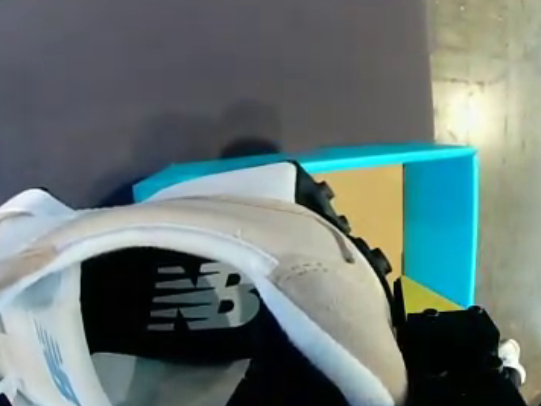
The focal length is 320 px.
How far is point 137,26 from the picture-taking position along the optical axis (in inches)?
12.90

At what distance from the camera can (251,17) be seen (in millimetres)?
336

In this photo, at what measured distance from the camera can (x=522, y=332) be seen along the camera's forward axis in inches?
61.77

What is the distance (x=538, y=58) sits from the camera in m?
1.132

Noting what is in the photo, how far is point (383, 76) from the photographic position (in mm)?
361

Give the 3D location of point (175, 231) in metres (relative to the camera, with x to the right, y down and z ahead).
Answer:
(-0.028, 0.009, 0.089)

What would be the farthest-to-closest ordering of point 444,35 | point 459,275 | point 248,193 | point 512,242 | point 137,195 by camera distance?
1. point 512,242
2. point 444,35
3. point 459,275
4. point 137,195
5. point 248,193

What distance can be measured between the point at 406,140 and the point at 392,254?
156 mm

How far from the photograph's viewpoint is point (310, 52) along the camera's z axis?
1.147 feet

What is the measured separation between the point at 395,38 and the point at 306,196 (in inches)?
13.08

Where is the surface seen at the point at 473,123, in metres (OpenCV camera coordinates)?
(0.892, -0.348, 1.185)

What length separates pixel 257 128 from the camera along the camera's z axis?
367 mm

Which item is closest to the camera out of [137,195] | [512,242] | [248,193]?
[248,193]

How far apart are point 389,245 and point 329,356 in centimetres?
36.6

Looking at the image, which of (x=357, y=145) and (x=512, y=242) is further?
(x=512, y=242)

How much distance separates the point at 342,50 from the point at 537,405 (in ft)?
12.155

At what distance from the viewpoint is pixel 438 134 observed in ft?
3.869

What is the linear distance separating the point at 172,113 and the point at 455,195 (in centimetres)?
32.6

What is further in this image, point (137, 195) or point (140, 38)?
point (140, 38)

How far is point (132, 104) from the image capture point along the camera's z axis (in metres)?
0.349

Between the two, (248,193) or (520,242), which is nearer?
(248,193)

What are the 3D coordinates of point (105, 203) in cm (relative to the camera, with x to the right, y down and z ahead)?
(-21.5, 0.7, 37.3)

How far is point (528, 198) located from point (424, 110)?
1.500 metres
